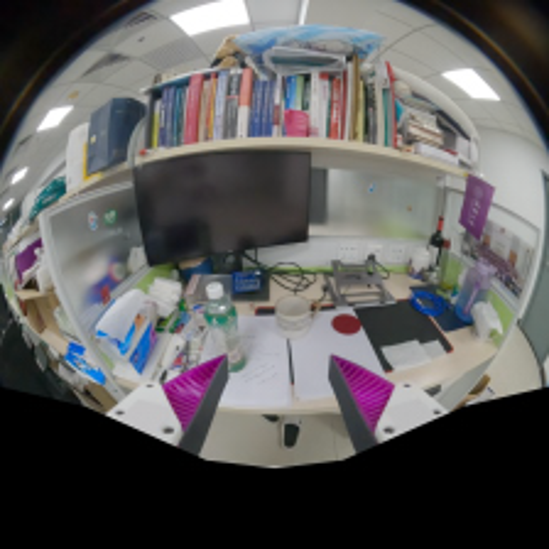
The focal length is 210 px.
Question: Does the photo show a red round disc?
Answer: Yes.

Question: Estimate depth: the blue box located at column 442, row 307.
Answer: 59.0 cm.

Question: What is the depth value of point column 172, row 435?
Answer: 5.8 cm.

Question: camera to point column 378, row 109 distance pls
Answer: 40.2 cm.

